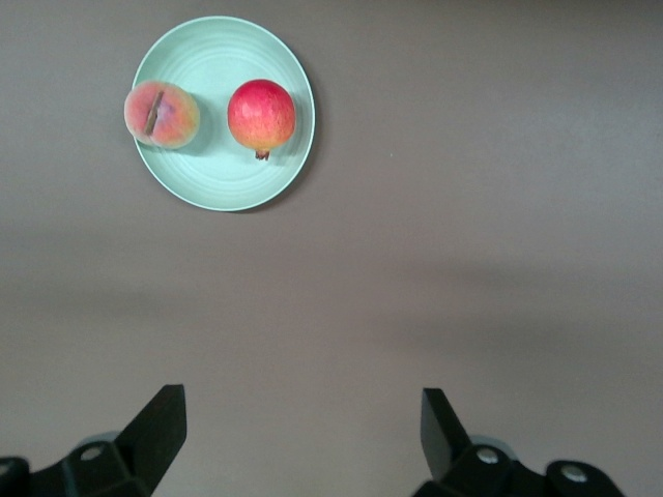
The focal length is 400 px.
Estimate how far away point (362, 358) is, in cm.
56.2
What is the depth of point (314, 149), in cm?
51.5
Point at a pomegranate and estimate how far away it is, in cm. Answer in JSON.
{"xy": [261, 108], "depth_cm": 43.6}
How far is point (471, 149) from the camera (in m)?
0.507
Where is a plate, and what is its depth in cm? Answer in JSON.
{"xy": [208, 56], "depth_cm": 49.5}
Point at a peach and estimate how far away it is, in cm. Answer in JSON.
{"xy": [162, 114], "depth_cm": 44.9}
